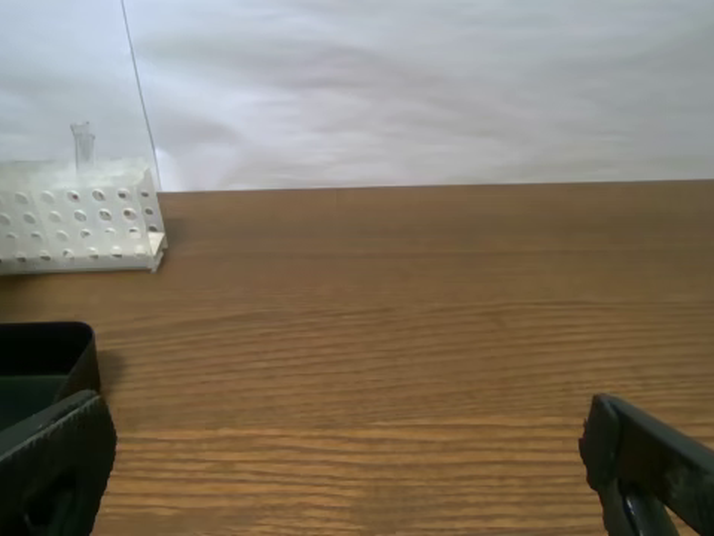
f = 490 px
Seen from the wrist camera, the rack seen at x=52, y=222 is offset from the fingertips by 28 cm left.
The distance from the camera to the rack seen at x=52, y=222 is 45 cm.
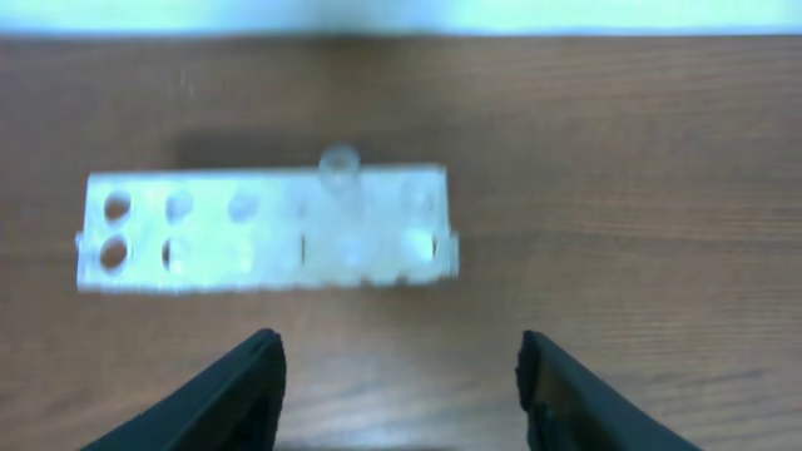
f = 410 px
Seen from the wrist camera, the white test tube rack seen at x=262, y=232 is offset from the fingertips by 7 cm left.
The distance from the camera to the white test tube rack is 21 cm.
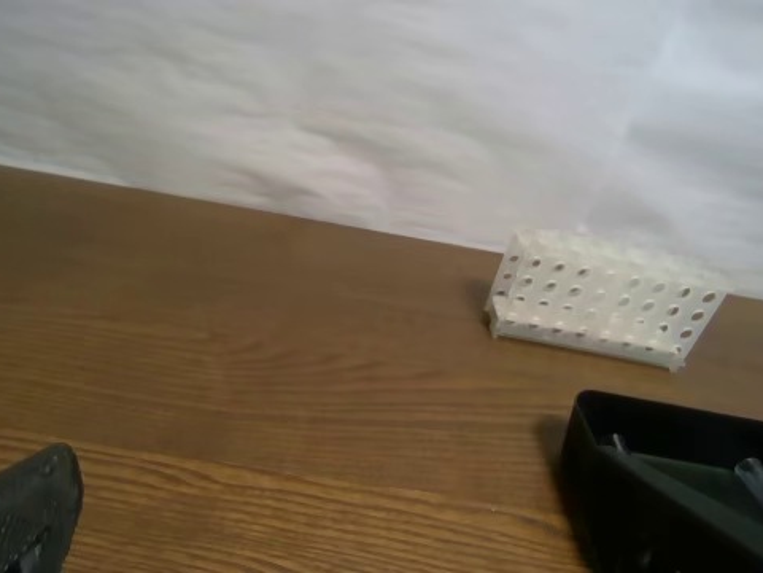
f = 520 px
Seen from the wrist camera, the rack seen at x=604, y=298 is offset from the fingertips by 23 cm right.
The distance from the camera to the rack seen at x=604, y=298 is 46 cm.
